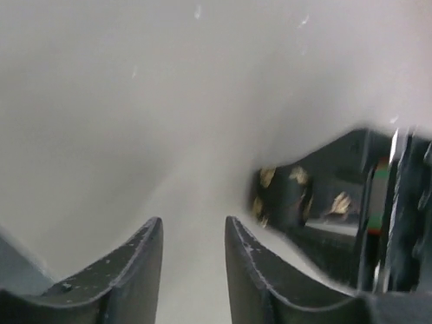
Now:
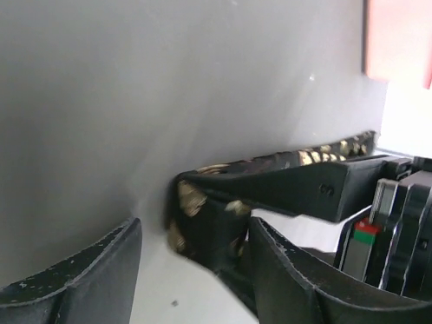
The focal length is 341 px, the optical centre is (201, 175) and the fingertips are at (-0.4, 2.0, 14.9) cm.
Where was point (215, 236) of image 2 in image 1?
[281, 200]
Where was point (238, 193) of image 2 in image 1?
[300, 164]
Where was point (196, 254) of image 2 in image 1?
[270, 215]
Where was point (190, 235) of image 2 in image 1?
[265, 204]
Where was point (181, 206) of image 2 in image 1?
[261, 182]
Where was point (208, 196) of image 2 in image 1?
[276, 170]
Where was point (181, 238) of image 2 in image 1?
[261, 205]
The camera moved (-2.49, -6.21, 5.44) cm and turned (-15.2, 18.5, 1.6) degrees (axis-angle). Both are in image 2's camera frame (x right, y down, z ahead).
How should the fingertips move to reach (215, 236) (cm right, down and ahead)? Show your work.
In image 1: (281, 200)
Lens distortion: small
With the camera's turn undone = (281, 200) rotated by (15.2, -18.5, -1.6) degrees = (169, 108)
Disparity in y = 108 - 236 = -128 px
Pixels from centre = 108 - 175 = -67 px
Depth = (focal length * move down - pixels from centre * move ahead) / disparity = (341 * (-6.21) - (-67) * 5.44) / (-128) = (-2117.61 - (-364.48)) / (-128) = -1753.13 / (-128) = 13.7 cm
Right of the camera = (x - centre x) * depth / focal length = (215 - 201) * 13.7 / 341 = 0.6 cm
Down from the camera = (y - centre y) * depth / focal length = (236 - 175) * 13.7 / 341 = 2.5 cm
Offset = (right, down, depth) - fingertips = (0.6, 2.5, 13.7) - (-0.4, 2.0, 14.9) = (1.0, 0.5, -1.2) cm
Is that point where the fingertips would close? yes
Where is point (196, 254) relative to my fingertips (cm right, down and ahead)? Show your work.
In image 1: (270, 215)
Lens distortion: small
With the camera's turn undone = (270, 215) rotated by (15.2, -18.5, -1.6) degrees = (158, 123)
Disparity in y = 123 - 254 = -131 px
Pixels from centre = 123 - 175 = -52 px
Depth = (focal length * move down - pixels from centre * move ahead) / disparity = (341 * (-6.21) - (-52) * 5.44) / (-131) = (-2117.61 - (-282.88)) / (-131) = -1834.73 / (-131) = 14.0 cm
Right of the camera = (x - centre x) * depth / focal length = (196 - 201) * 14.0 / 341 = -0.2 cm
Down from the camera = (y - centre y) * depth / focal length = (254 - 175) * 14.0 / 341 = 3.2 cm
Offset = (right, down, depth) - fingertips = (-0.2, 3.2, 14.0) - (-0.4, 2.0, 14.9) = (0.2, 1.2, -0.9) cm
Is that point where the fingertips would close? yes
